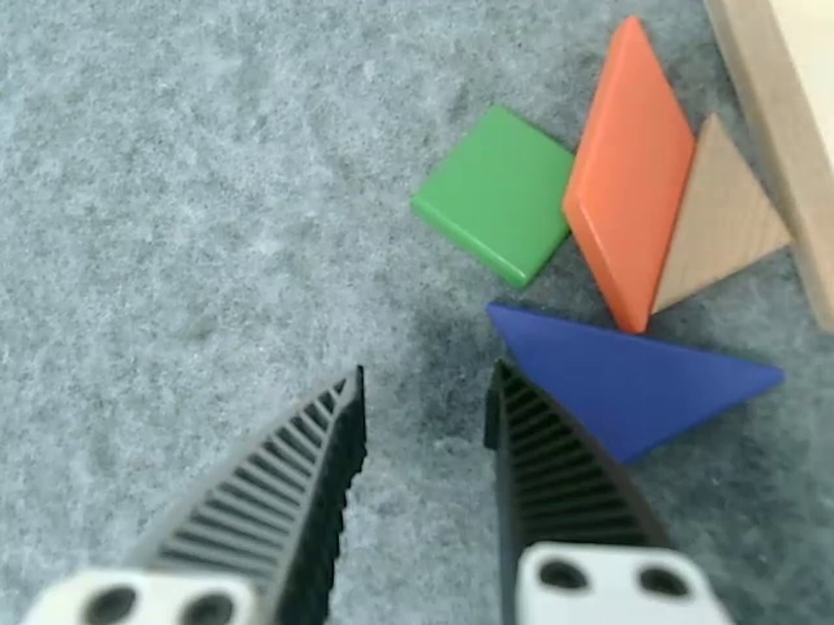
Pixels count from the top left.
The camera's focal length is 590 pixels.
Prompt: Which is safer from a crop that removes the bottom part of the photo, the tan triangle at (727, 227) or the dark blue triangle at (639, 391)? Answer in JSON.
Response: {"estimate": "the tan triangle"}

Prompt: Suppose the green square gets packed so it sits right over the orange parallelogram. In the photo, does the green square move left or right? Answer in JSON.
Response: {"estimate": "right"}

Prompt: Suppose the image is rotated so its left edge becomes the top edge. Would the green square be below or above the dark blue triangle at (639, 391)? Answer in JSON.
Response: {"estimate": "above"}

